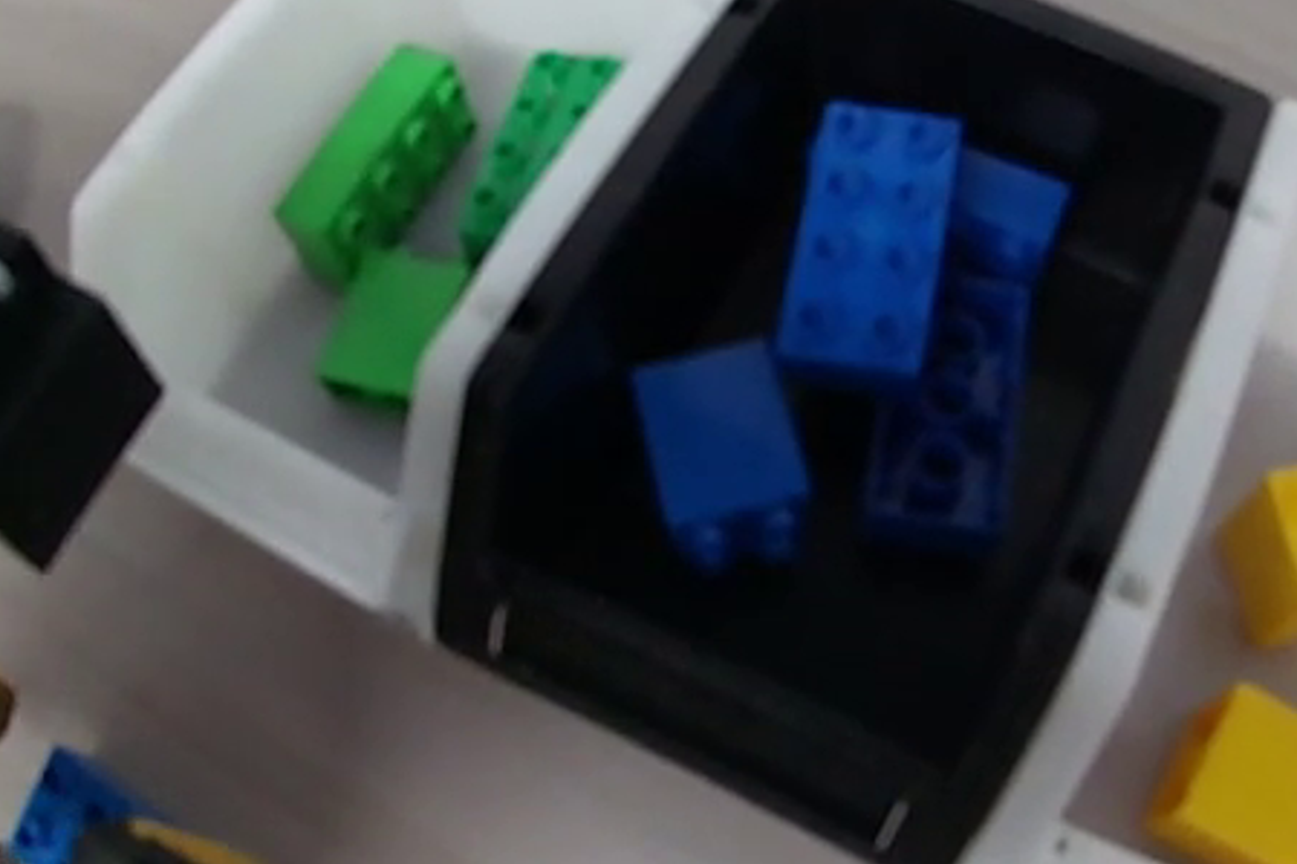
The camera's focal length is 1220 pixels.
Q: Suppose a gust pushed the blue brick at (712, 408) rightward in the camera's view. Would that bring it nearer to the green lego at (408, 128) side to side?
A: no
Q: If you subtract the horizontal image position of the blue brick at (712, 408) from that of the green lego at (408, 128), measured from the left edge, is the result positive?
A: no
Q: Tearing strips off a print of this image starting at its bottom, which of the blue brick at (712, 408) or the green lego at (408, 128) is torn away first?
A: the blue brick
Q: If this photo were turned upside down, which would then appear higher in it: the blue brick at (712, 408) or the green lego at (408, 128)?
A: the blue brick
